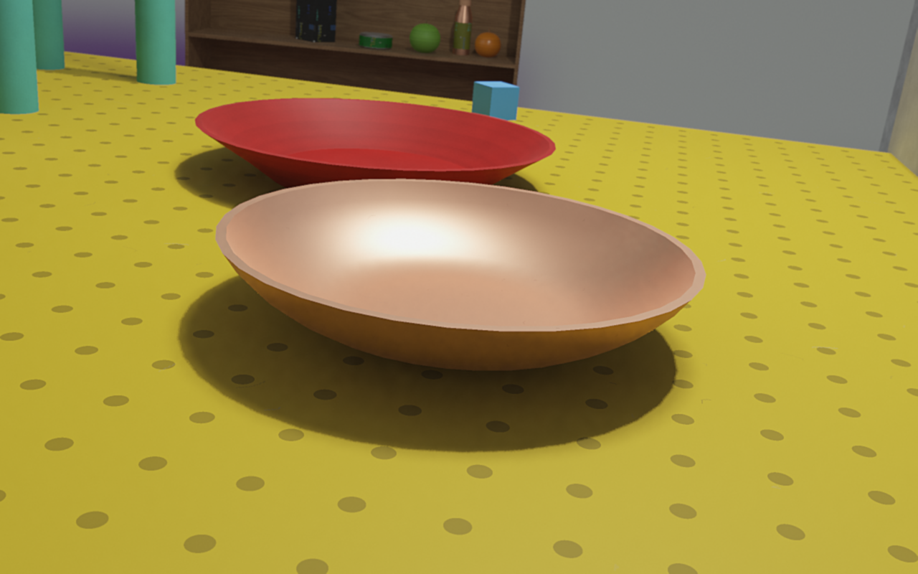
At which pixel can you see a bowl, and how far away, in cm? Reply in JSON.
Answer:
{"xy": [458, 270], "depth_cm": 33.4}

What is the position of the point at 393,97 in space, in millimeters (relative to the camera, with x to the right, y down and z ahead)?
(-50, -145, 721)

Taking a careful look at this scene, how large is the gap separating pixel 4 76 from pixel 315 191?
0.30 metres

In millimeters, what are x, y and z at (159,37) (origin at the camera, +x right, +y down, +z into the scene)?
(-212, -176, 667)

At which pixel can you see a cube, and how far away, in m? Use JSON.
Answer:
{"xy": [495, 100], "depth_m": 0.656}

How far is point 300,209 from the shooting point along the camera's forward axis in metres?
0.33

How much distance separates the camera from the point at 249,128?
1.582 ft

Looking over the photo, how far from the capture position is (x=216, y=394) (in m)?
0.24

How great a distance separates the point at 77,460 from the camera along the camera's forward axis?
0.669 ft

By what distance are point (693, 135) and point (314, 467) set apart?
528 mm

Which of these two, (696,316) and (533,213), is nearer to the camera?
(696,316)

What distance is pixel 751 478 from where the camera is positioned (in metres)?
0.22

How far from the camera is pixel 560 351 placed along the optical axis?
0.770 feet

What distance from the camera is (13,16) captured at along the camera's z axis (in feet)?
1.71

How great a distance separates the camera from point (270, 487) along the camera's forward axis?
201mm

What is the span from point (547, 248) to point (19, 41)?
0.36m

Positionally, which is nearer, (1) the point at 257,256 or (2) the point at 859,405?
(2) the point at 859,405

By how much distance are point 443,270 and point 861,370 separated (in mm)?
140

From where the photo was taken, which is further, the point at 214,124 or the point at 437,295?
the point at 214,124
